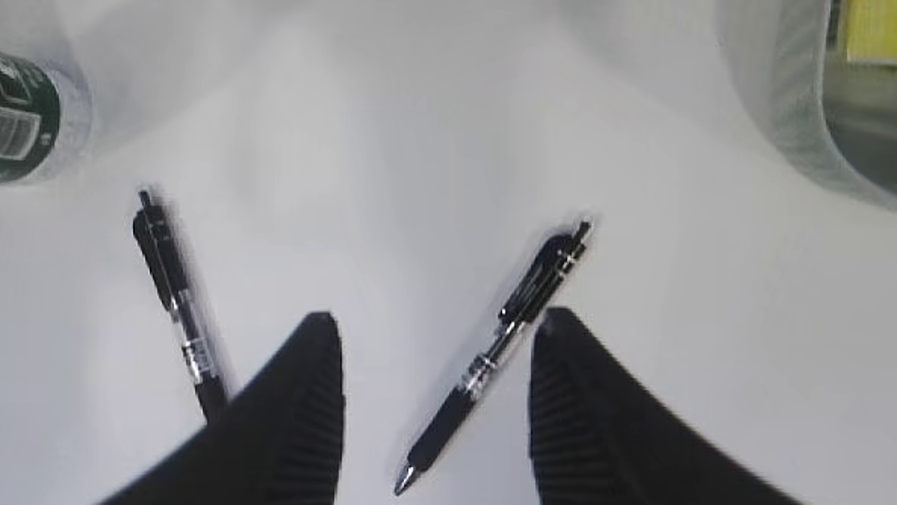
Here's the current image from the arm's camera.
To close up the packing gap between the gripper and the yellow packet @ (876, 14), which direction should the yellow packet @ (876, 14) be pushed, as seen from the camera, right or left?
left
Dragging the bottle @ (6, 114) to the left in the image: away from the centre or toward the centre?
away from the centre
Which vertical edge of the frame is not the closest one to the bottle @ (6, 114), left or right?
right
